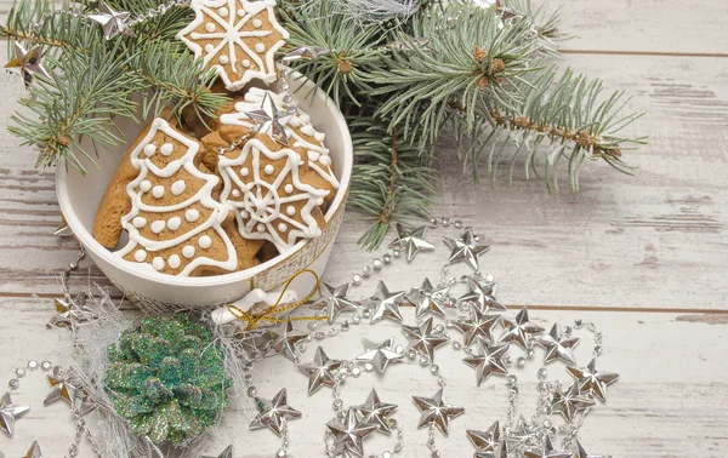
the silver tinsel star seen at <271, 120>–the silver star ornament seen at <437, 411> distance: 0.178 m
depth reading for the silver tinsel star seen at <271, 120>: 0.637 m
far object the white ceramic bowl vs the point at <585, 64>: The point at <585, 64>
